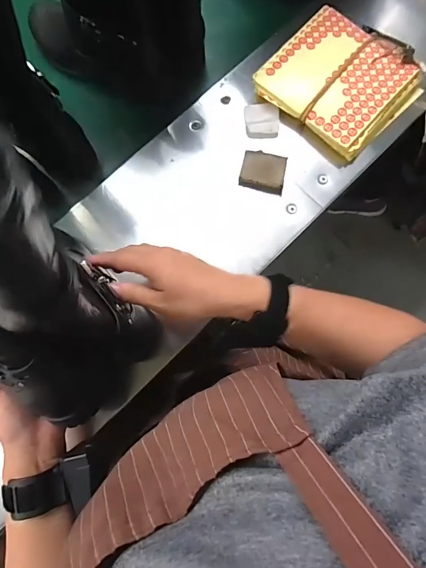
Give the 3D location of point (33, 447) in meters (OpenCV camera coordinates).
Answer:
(-0.176, 0.159, 0.341)

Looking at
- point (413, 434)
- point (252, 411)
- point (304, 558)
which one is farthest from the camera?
point (252, 411)

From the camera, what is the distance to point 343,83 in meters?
0.475

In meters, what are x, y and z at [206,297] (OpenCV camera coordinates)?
(-0.007, 0.012, 0.313)

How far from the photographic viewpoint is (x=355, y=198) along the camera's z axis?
3.967ft

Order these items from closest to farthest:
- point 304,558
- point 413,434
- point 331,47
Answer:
point 304,558 < point 413,434 < point 331,47

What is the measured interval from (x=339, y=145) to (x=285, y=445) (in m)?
0.401

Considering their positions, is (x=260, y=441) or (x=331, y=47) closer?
(x=260, y=441)

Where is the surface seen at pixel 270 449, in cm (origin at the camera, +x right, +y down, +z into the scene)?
(3.3, 9.7, 20.7)

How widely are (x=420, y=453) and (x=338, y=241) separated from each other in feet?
3.772

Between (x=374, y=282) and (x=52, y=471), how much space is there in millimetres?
1137

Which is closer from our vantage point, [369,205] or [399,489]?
[399,489]

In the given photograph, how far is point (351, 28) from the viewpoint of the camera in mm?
502

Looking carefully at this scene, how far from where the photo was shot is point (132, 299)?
0.339 meters

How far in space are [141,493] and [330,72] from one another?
538 millimetres

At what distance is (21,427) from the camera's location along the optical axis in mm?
333

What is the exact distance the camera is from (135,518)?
221 millimetres

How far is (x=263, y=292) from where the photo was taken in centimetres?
32.9

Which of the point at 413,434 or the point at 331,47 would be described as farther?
the point at 331,47

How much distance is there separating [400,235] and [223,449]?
112.7 centimetres

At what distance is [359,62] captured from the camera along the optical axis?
0.483m

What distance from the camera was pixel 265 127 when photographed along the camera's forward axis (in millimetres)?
486

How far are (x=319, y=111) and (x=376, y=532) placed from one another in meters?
0.468
